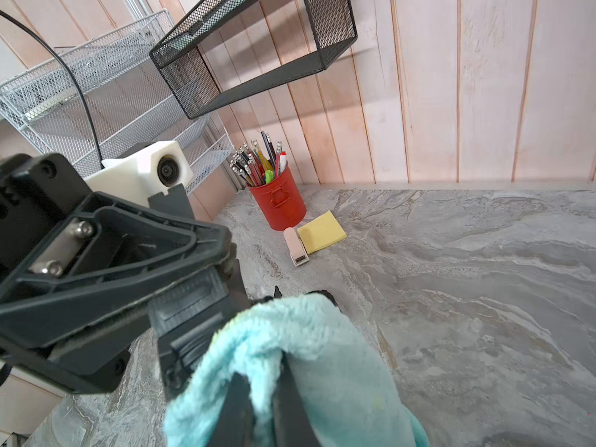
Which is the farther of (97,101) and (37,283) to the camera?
(97,101)

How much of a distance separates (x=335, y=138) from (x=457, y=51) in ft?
0.765

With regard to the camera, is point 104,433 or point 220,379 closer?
point 220,379

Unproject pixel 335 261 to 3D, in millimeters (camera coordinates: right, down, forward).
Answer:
(59, 61, 442)

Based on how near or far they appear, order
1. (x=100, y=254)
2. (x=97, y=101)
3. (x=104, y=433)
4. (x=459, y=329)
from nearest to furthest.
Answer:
(x=100, y=254)
(x=459, y=329)
(x=104, y=433)
(x=97, y=101)

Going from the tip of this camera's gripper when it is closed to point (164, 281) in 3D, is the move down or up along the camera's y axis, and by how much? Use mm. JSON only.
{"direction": "up", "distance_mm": 29}

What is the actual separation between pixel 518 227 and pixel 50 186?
0.481 meters

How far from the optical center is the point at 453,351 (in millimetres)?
296

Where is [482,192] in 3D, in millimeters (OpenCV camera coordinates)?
(281, -45, 431)

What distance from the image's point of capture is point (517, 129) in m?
0.406

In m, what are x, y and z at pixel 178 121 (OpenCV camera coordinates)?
(-0.304, -0.240, 0.593)

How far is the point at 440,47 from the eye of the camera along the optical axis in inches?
15.17

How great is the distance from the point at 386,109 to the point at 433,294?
11.96 inches

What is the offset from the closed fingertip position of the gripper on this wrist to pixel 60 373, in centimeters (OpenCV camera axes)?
(-9.5, 1.1, 0.2)

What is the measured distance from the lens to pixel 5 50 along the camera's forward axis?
1.257ft

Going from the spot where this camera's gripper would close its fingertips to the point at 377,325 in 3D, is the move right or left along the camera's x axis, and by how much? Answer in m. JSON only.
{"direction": "right", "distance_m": 0.108}

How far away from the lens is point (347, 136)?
0.543 meters

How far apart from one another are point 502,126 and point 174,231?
19.17 inches

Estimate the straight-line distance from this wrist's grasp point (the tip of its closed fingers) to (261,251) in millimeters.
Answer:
446

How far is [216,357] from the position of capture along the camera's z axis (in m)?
0.073

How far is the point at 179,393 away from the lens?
84 millimetres

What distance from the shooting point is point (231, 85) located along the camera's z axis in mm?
603

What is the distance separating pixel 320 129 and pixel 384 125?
13.5 cm

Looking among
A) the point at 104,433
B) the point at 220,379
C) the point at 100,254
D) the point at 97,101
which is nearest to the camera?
the point at 220,379

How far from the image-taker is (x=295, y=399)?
6.6cm

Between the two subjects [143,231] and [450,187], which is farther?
[450,187]

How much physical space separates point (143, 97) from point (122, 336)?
65.8 centimetres
